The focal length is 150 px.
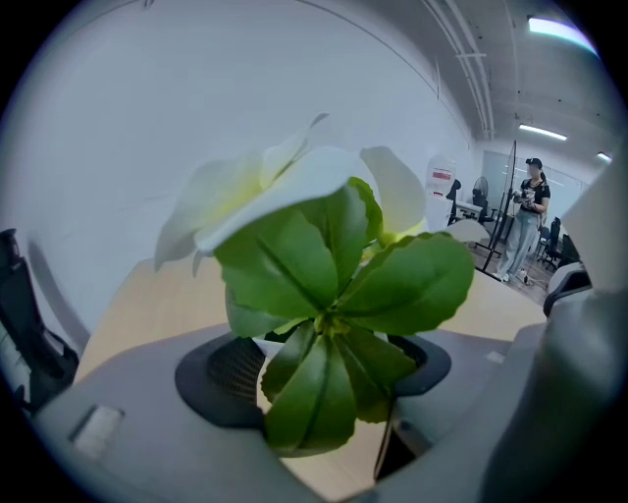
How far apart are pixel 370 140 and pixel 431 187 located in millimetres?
1094

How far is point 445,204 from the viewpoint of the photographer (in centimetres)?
124.1

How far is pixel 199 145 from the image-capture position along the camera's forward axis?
1.267 ft

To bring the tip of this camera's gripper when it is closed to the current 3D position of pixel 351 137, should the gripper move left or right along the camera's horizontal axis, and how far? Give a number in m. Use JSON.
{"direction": "right", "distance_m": 0.188}

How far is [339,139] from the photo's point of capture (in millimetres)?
652

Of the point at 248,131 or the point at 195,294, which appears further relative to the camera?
the point at 248,131

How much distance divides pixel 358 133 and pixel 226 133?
67.6 cm

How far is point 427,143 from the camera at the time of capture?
42.27 inches

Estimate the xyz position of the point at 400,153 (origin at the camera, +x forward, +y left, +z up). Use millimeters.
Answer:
(928, -652, 737)

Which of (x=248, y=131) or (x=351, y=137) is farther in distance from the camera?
(x=351, y=137)

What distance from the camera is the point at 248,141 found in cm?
47.1

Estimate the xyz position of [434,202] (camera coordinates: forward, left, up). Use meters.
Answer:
(1.340, -1.306, 0.518)

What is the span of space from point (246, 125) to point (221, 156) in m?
0.157

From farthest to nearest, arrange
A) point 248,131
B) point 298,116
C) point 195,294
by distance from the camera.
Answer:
1. point 298,116
2. point 248,131
3. point 195,294

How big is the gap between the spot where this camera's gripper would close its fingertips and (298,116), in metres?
0.757

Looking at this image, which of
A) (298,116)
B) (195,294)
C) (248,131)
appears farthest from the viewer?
(298,116)

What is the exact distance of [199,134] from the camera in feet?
1.206

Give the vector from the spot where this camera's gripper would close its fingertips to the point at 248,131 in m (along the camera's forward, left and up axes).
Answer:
(0.343, 0.266, 0.512)

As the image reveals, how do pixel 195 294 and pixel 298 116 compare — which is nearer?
pixel 195 294

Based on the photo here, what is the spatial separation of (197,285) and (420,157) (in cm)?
175.7

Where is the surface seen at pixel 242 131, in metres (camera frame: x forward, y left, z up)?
(0.442, 0.278, 0.453)

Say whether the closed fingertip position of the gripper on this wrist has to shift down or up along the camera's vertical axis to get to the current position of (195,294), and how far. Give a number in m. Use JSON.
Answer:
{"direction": "down", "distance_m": 0.044}

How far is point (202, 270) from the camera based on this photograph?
1.120 feet

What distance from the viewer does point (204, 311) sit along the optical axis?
231 mm

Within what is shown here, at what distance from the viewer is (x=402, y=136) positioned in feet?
2.874

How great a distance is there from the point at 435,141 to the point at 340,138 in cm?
142.3

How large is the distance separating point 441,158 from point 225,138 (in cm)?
188.5
